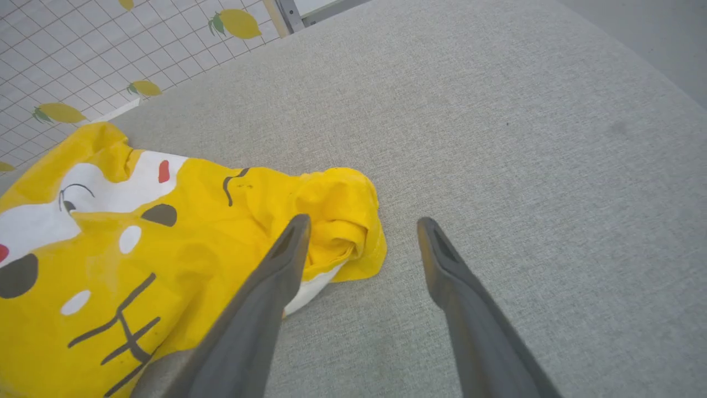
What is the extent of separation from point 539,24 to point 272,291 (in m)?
0.335

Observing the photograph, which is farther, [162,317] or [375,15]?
[375,15]

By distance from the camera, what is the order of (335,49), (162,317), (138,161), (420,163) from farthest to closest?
(335,49)
(138,161)
(420,163)
(162,317)

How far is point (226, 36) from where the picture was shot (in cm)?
71.6

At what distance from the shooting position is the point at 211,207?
206mm

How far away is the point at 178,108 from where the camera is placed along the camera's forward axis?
30.4 cm

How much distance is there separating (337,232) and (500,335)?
97 millimetres

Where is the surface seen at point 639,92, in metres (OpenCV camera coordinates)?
(0.226, -0.084, 0.205)

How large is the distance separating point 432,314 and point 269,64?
29.5cm

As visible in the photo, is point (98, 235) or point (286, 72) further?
point (286, 72)

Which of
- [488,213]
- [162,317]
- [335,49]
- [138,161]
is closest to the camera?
[162,317]

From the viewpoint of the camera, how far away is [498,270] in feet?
0.550

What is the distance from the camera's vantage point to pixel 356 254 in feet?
0.523

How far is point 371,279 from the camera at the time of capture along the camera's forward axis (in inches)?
6.99

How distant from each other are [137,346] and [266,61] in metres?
0.286

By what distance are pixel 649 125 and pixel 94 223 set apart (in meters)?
0.414

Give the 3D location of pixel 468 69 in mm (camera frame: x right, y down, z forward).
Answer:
(103, -116, 244)

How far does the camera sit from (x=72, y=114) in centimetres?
75.4

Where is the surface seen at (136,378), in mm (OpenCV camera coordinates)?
(-130, 108, 156)

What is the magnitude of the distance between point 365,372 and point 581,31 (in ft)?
1.119

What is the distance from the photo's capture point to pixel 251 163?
0.234 metres

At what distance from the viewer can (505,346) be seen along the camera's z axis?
0.200 feet
